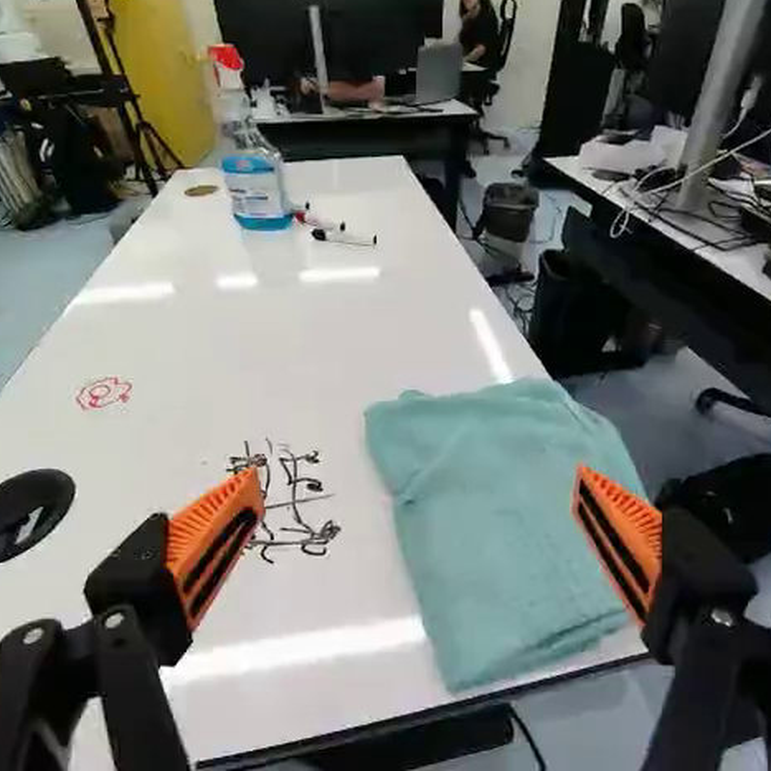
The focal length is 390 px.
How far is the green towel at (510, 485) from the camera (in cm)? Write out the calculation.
Actual span ≈ 20.9 cm
Edges: (481, 391), (564, 656)
Span in pixels = √((564 - 481)² + (656 - 391)²) = 278 px
Depth = focal length · actual span / span in pixels = 390 · 20.9 / 278 = 29.3 cm
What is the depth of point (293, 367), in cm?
44.8
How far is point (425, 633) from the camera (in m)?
0.251
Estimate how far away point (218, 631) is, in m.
0.252
